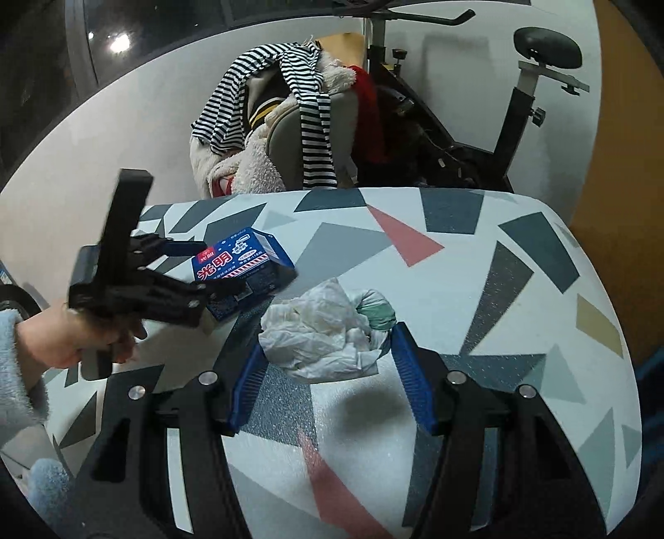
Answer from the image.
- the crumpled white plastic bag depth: 10 centimetres
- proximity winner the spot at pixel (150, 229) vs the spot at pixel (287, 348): the spot at pixel (287, 348)
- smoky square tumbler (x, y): no smoky square tumbler visible
